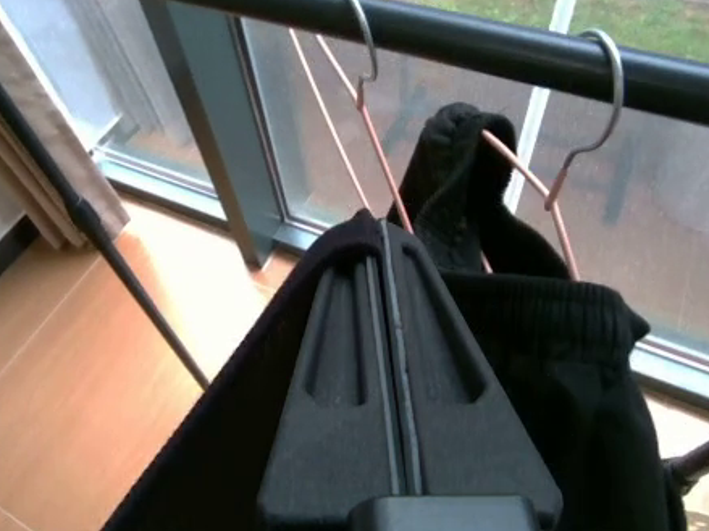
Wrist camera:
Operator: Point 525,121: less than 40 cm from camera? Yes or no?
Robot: No
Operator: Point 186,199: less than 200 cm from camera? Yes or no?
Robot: Yes
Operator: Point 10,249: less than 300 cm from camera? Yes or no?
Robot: Yes
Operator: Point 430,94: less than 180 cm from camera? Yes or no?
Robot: Yes
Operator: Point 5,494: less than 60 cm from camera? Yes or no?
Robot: No
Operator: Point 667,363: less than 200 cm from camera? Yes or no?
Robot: Yes
